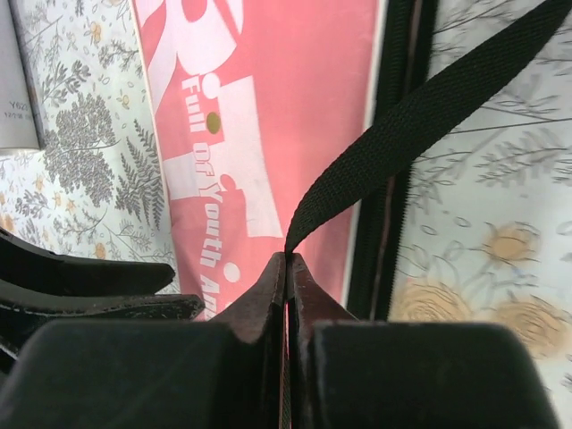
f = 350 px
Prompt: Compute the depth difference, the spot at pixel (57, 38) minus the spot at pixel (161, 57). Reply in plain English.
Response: The spot at pixel (57, 38) is farther by 11.3 cm.

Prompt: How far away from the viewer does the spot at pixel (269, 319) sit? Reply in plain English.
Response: Somewhere near 8.1 cm.

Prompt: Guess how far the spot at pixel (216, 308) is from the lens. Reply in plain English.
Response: 21.6 cm or so.

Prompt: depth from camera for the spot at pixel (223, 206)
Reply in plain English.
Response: That's 20.5 cm.

